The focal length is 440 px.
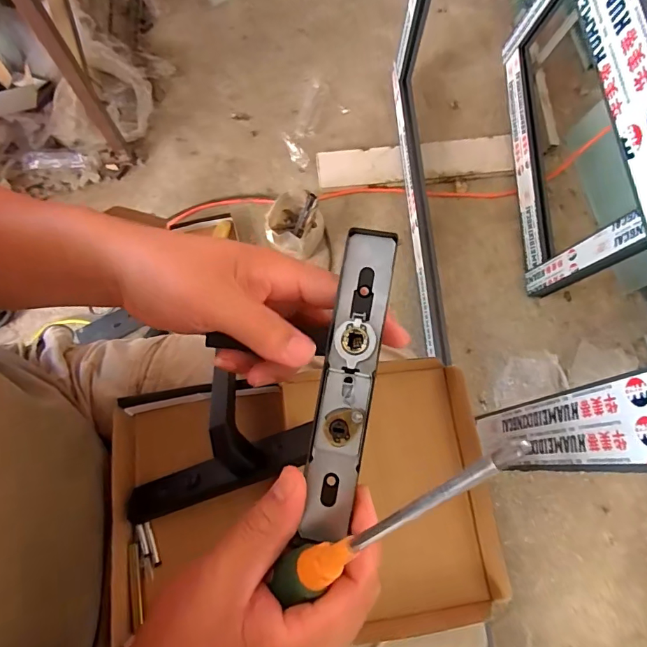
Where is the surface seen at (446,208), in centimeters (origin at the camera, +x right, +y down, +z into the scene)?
(29.4, -27.5, 106.5)

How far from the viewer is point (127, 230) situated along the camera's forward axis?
0.279 meters

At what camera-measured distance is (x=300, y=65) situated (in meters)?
1.177

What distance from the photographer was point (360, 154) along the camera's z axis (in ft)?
3.551

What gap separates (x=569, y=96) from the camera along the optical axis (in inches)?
46.28

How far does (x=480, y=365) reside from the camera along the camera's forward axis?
957mm

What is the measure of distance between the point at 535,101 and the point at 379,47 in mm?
432

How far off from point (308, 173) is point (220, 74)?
0.374 meters

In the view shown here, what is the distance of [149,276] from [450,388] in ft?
0.826

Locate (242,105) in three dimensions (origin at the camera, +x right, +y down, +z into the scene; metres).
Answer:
(-0.210, -0.562, 1.145)

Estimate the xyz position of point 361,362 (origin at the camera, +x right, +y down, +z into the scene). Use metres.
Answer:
(0.022, 0.022, 0.256)

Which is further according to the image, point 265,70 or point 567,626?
point 265,70

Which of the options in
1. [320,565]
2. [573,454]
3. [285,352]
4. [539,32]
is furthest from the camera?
[539,32]

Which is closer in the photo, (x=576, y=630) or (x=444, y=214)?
(x=576, y=630)

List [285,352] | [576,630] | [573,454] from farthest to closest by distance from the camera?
[576,630]
[573,454]
[285,352]

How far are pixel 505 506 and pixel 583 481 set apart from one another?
15.7 cm

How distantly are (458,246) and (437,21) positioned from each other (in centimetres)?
66.7

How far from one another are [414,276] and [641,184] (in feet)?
2.203

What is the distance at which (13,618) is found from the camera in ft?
0.885

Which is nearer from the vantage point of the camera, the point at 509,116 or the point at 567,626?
the point at 567,626

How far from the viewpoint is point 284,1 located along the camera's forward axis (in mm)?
1252

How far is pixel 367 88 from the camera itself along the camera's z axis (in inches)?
45.67

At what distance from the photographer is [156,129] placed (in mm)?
1110
